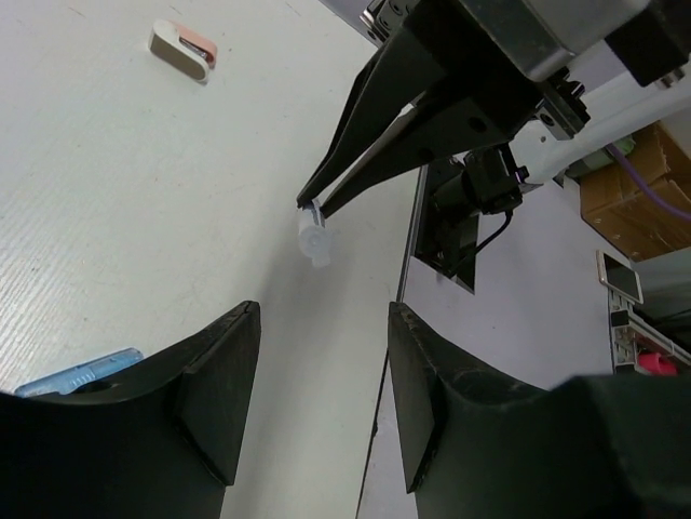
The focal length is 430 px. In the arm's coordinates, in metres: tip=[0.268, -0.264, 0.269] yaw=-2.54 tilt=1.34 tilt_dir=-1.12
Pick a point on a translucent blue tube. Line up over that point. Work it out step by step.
Translucent blue tube: at (63, 383)
Going straight down, the gripper lands at: (165, 389)
Offset right in the picture ~ -0.074 m
Offset up in the picture ~ -0.003 m
Picture right, in the arm's axes = (cos(yaw), sin(yaw)) = (cos(-2.54), sin(-2.54)) = (-0.824, -0.566)
Picture up, in the arm's axes = (-sin(yaw), cos(yaw)) = (0.566, -0.824)
Move = offset right * picture right + offset up * picture up = -0.074 * (-0.824, -0.566) + (-0.003) * (0.566, -0.824) = (0.059, 0.044) m
Target = tip + move = (0.268, -0.264) + (0.059, 0.044) = (0.327, -0.220) m
Distance to move = sqrt(0.059**2 + 0.044**2) = 0.074 m
Already lined up (within 0.02 m)? 0.074 >= 0.02, so no
